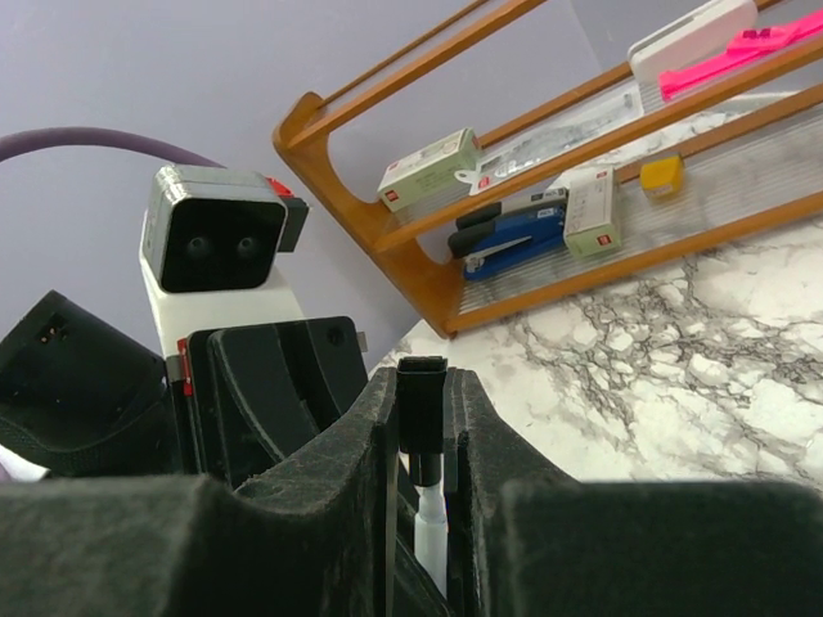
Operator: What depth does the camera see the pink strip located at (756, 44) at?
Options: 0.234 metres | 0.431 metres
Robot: 0.431 metres
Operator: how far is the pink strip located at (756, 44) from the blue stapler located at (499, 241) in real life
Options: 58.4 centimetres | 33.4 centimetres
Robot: 33.4 centimetres
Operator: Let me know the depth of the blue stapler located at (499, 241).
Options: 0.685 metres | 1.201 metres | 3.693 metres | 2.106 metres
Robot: 0.685 metres
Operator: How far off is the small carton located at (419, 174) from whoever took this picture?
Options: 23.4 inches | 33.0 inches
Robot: 23.4 inches
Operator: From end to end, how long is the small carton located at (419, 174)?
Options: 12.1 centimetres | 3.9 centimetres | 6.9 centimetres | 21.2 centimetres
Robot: 12.1 centimetres
